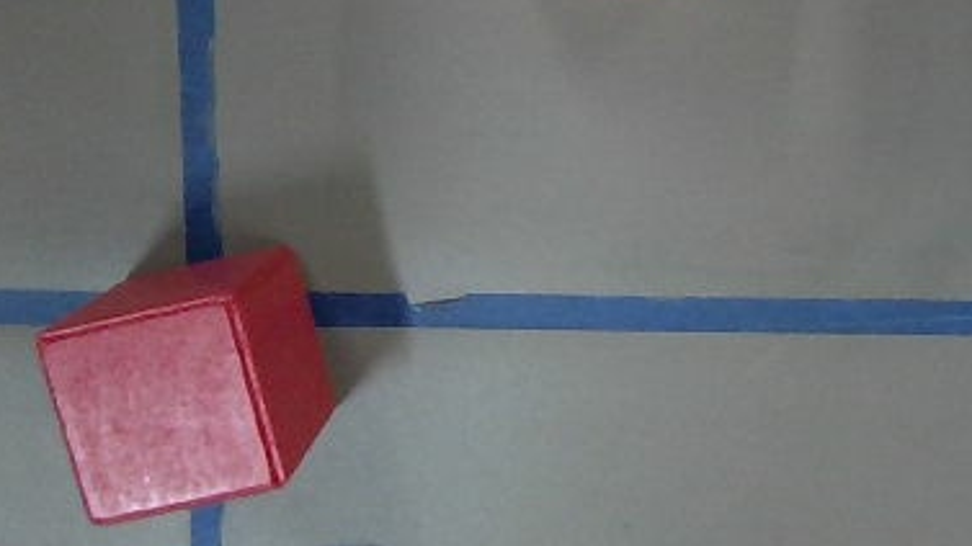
**To grasp the red block, what opening width is needed?**
0.06 m.

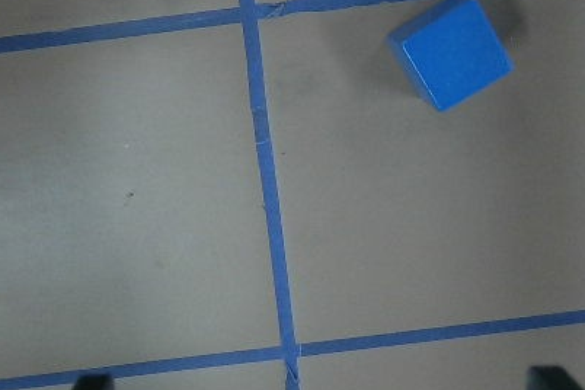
**To grasp the blue block, what opening width is needed?**
0.05 m.

